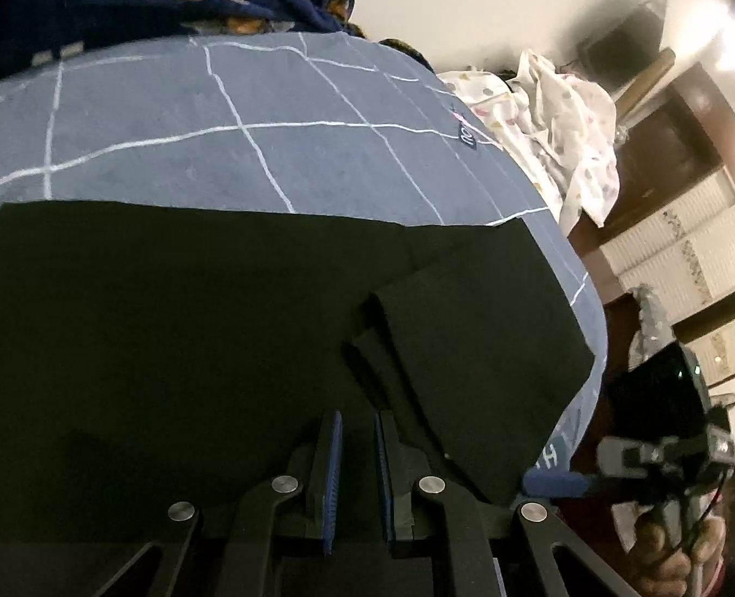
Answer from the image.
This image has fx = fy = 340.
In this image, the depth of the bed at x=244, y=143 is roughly 7.0 inches.
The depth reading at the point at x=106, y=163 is 4.9 inches.
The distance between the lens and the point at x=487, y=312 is 8.4 inches.
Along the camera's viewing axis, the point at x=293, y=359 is 5.1 inches out.
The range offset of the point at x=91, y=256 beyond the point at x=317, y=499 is 1.1 inches.
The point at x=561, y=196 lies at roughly 30.3 inches from the camera.
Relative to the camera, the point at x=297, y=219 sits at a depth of 6.2 inches.
